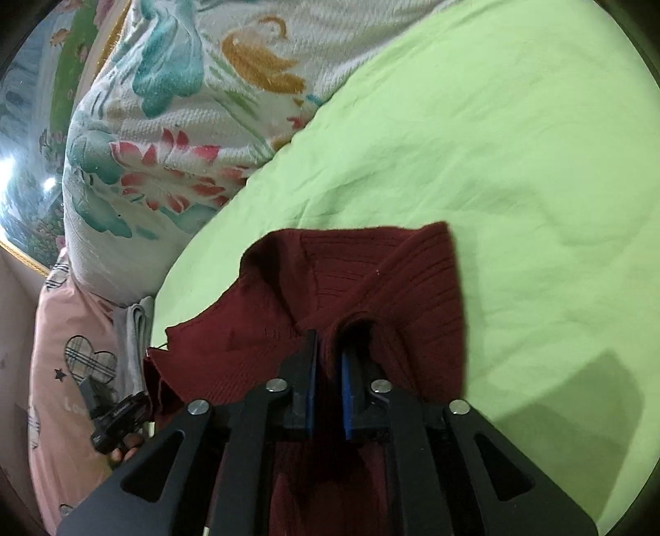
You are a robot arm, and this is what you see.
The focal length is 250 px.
sensor-to-floral quilt located at column 165, row 103 distance (centimetres) ... 23
camera depth of the green sheet located at column 495, row 144 (centimetres) ... 10
the spot at pixel column 260, row 162 vs the sweater located at column 351, row 268 farther ... spot at pixel column 260, row 162
the spot at pixel column 404, row 238 distance from lens (centimetres) ... 13
range offset the spot at pixel column 245, row 230 behind the spot at pixel column 432, row 219 (centimetres) ... 17
Euclidean distance the sweater located at column 351, row 268 to the spot at pixel column 304, row 156 (centimetres) ... 15
distant one of the spot at pixel column 433, row 173, the spot at pixel column 304, row 156 ... spot at pixel column 304, row 156
the spot at pixel column 196, row 308 range from camera (centimetres) ... 34
